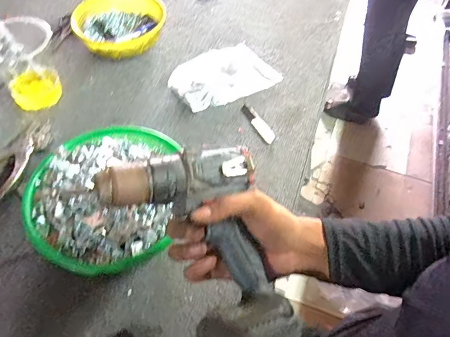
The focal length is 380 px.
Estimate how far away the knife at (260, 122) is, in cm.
72.6
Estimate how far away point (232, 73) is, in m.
0.768
